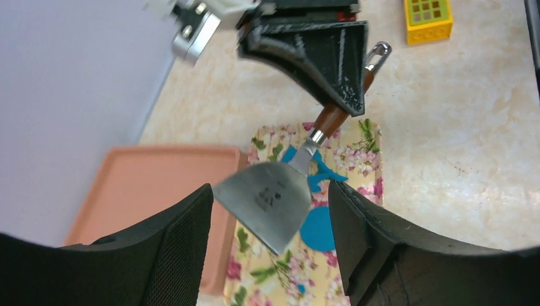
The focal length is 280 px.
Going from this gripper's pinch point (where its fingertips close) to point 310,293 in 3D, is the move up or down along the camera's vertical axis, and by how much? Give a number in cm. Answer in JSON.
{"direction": "down", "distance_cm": 16.5}

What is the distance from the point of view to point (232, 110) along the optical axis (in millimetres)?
558

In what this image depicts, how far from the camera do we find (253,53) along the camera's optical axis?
25.2cm

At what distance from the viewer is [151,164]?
0.557 meters

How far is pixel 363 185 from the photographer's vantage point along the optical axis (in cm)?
39.5

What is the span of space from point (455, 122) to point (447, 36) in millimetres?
161

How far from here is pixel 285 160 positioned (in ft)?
1.472

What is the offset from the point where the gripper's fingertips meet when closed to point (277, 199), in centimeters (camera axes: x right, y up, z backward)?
(0.3, -2.3, -10.5)

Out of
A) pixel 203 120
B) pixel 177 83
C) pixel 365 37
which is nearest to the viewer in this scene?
pixel 365 37

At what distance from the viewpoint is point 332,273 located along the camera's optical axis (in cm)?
36.1

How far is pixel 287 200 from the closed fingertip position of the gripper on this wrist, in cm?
11.0

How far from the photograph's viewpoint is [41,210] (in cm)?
49.1

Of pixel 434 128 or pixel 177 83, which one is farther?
pixel 177 83

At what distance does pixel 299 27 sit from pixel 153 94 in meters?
0.569

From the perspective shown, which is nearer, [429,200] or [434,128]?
[429,200]

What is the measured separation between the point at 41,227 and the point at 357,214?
0.608m

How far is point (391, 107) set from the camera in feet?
1.427

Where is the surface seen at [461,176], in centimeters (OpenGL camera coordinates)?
(24.6, -3.0, -35.7)

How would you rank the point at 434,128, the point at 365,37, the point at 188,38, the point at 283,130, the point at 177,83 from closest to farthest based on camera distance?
the point at 188,38 < the point at 365,37 < the point at 434,128 < the point at 283,130 < the point at 177,83

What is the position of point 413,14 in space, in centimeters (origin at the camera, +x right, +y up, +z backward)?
(23.2, 23.0, -45.4)

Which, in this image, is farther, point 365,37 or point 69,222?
point 69,222

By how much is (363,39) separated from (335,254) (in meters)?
0.269

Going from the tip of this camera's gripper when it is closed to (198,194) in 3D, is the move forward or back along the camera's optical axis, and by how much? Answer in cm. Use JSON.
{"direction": "back", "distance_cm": 2.5}

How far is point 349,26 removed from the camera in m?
0.229

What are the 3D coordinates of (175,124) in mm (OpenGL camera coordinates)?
(-218, 63, -605)

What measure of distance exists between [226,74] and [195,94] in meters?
0.086

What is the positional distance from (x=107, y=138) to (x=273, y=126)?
1.242 ft
